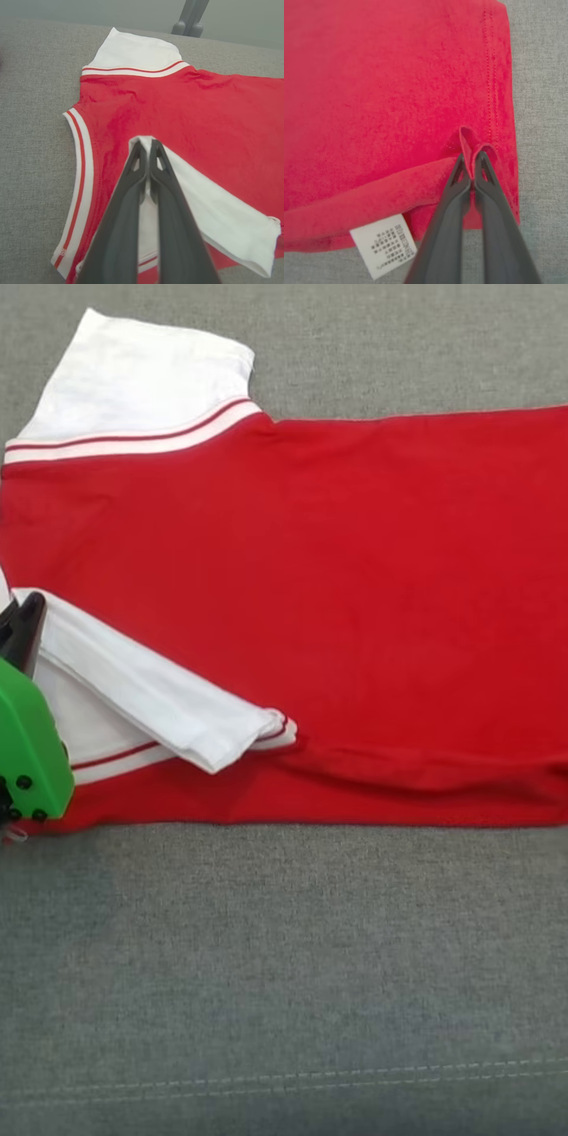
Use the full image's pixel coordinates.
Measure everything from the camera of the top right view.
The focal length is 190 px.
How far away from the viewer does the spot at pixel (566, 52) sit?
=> Roughly 12.8 centimeters.
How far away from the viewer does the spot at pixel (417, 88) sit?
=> Roughly 14.7 centimeters.
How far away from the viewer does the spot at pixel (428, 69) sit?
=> Roughly 14.7 centimeters.
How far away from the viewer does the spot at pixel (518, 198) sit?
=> Roughly 11.3 centimeters.
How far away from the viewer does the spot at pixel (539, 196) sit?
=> Roughly 11.4 centimeters.
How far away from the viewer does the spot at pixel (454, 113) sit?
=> Roughly 13.5 centimeters.
